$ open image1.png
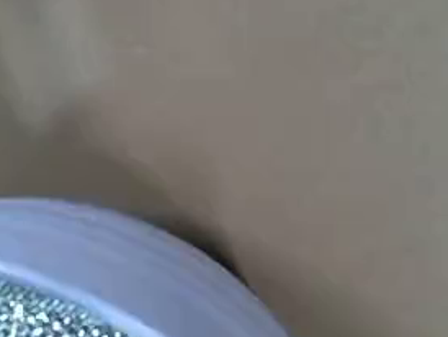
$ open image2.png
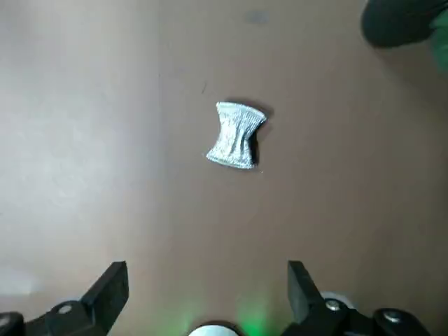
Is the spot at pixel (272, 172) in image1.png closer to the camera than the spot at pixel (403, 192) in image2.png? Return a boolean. true
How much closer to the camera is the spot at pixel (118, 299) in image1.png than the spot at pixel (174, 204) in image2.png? 48.7 centimetres
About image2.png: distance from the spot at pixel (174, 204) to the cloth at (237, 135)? 20.1 centimetres
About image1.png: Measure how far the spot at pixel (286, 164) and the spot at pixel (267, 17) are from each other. 3.0 centimetres
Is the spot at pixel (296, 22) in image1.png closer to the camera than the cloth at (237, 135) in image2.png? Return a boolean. true
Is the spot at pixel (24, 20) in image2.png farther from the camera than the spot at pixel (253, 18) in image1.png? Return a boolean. true
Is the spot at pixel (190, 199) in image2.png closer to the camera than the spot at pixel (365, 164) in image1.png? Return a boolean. false
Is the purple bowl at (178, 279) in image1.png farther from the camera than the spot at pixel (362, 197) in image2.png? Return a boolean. false
